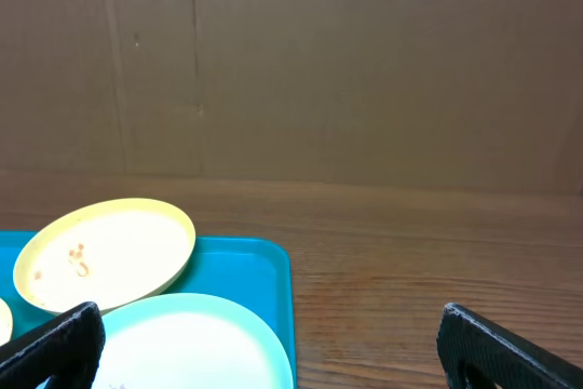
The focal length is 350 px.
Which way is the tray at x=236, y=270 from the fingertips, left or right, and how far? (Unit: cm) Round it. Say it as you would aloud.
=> Left by four centimetres.
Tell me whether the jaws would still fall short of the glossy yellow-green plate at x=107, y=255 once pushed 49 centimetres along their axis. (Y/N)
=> N.
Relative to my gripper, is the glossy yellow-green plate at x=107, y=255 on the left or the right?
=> Left.
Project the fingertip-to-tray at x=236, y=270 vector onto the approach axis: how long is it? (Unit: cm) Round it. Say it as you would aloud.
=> Twenty-five centimetres.
